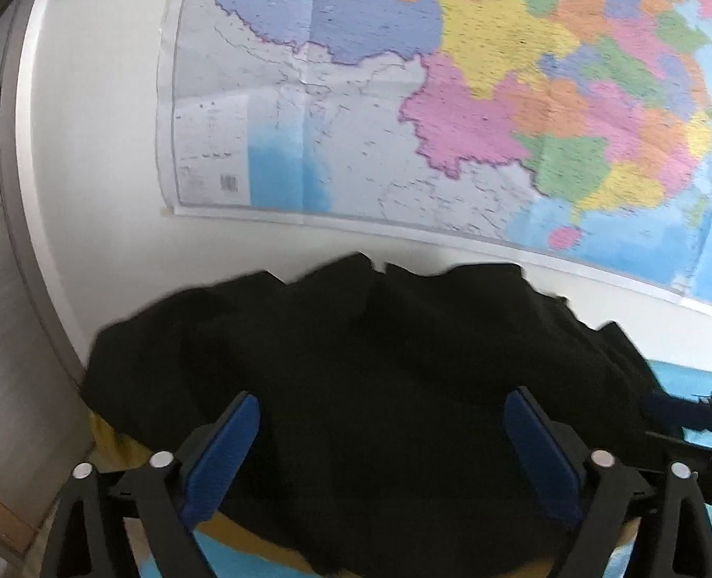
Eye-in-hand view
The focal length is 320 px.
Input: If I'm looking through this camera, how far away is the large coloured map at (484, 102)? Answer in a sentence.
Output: I'd say 23.7 cm.
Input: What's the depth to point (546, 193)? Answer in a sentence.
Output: The camera is 25.5 cm from point (546, 193).
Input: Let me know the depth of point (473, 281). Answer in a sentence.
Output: It's about 24.1 cm away.
